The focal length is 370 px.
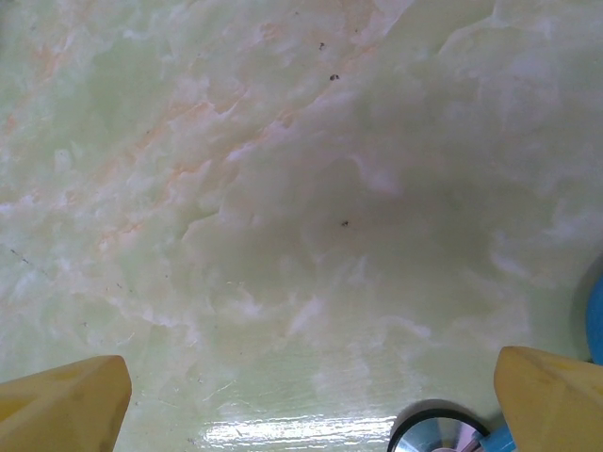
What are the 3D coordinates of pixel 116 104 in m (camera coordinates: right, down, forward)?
(-0.113, -0.074, 0.219)

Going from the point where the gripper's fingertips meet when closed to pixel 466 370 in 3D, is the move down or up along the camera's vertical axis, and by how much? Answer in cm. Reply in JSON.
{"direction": "down", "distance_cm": 2.3}

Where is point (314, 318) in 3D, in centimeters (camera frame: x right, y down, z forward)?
(0.5, 4.3, 17.3)

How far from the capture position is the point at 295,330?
175 millimetres

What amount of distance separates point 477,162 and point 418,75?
0.048 meters

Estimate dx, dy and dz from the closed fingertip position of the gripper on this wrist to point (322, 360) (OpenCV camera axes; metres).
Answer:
(0.007, 0.026, 0.077)

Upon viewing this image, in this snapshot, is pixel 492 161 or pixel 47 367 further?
pixel 47 367

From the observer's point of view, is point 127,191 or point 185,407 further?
point 127,191

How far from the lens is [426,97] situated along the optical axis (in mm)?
164

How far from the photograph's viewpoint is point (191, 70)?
0.204 meters

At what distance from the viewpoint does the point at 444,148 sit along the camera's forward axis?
0.160 m

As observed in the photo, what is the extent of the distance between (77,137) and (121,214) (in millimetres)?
61

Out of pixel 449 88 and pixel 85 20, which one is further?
pixel 85 20

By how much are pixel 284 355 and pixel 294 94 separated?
12.8 centimetres

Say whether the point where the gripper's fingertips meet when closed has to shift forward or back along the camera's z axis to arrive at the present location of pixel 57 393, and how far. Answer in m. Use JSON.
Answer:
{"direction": "back", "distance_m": 0.022}

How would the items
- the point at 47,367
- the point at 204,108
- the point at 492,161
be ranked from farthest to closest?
the point at 47,367, the point at 204,108, the point at 492,161

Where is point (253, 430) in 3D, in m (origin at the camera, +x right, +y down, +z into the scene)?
(-0.025, 0.100, 0.178)

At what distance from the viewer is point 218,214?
19.2cm

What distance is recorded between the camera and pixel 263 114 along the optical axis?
188mm

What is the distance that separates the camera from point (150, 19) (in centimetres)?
21.5

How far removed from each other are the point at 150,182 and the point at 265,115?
0.252 ft

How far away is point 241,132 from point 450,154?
103mm

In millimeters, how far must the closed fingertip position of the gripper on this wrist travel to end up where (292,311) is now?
84

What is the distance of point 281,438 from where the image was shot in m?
0.174

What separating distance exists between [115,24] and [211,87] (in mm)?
85

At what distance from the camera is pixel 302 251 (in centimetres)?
17.7

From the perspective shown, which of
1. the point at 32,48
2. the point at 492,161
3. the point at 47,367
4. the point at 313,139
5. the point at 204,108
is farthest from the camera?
the point at 32,48
